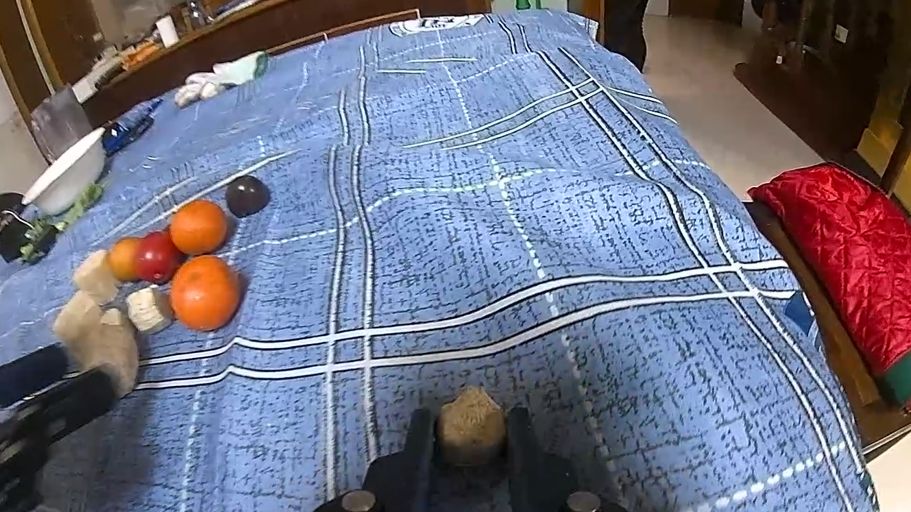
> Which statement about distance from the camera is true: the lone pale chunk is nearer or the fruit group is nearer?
the lone pale chunk is nearer
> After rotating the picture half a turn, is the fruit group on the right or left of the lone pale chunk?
right
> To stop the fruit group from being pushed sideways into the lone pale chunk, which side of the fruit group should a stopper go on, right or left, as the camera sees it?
right
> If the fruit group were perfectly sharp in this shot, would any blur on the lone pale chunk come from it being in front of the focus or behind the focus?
in front of the focus
